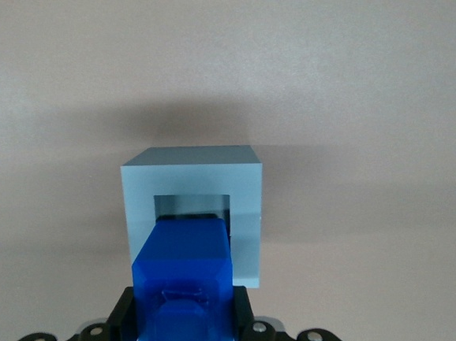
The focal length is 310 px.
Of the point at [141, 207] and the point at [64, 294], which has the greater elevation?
the point at [141, 207]
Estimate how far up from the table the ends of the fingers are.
134 mm
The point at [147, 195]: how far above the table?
76 mm
